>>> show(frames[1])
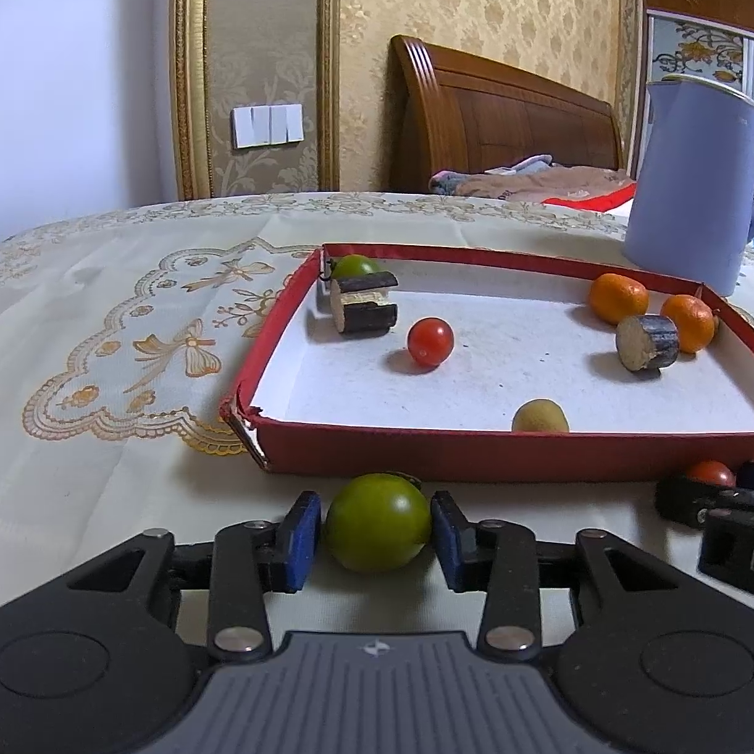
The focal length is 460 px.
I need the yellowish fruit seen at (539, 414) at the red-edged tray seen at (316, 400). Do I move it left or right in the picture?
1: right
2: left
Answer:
2
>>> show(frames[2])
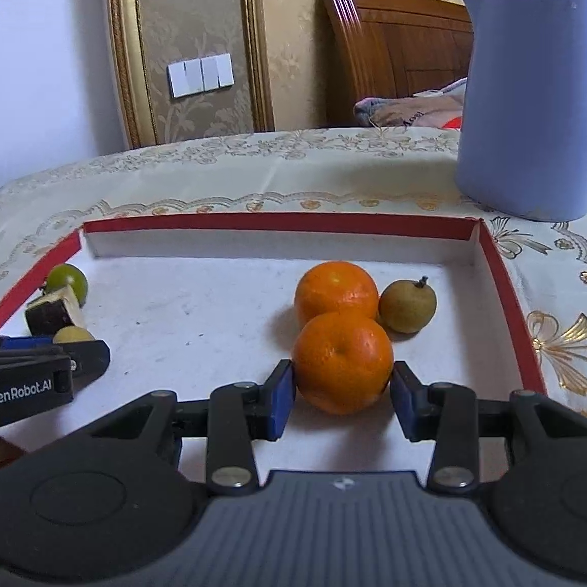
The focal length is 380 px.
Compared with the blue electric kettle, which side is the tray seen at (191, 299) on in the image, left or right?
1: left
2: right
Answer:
1
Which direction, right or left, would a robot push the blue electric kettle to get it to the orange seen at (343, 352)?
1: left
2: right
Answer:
1
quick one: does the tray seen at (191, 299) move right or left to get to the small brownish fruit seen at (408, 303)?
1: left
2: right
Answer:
2
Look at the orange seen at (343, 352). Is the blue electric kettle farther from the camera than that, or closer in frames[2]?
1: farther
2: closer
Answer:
1
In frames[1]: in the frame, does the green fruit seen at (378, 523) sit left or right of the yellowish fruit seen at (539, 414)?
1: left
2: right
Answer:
1
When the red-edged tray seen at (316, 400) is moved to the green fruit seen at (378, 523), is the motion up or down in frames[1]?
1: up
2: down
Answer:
2
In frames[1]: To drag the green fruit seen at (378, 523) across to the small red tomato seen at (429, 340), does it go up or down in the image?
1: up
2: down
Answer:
1
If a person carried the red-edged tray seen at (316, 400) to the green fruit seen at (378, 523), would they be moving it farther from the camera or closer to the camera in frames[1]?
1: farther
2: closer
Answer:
2
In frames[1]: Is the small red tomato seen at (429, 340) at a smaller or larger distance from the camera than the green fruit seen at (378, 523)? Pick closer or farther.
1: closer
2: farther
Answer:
2
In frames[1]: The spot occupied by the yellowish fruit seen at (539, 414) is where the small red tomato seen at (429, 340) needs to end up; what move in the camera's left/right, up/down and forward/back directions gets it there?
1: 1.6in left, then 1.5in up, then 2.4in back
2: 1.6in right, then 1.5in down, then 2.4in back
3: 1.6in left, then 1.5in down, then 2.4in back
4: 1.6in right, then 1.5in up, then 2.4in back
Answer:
2
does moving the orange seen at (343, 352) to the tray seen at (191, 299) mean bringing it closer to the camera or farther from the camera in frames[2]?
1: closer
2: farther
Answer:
2
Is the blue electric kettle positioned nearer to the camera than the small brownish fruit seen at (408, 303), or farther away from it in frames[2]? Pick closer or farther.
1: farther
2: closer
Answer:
1
